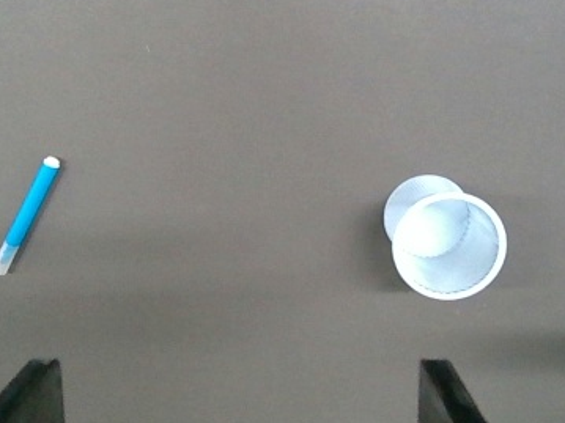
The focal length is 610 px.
Input: Calculate the distance from the spot at pixel (32,151) to the blue marker at (27,213).
Output: 2.4 inches
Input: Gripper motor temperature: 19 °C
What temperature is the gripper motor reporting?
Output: 19 °C
Input: How far away does the blue marker at (27,213) sit from the point where this was shot?
Output: 23.1 inches
Input: how far away is the spot at pixel (142,419) from the spot at pixel (307,54)
Output: 16.2 inches
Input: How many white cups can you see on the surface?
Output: Just one.
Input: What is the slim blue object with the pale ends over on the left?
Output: It looks like a blue marker.
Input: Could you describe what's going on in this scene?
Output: A camera looks down on a plain grey-brown surface with a white cup-like container on the right and a slim blue item on the left. Two dark gripper fingers poke in along the bottom edge. The rest of the surface is mostly empty, with some soft shadows.
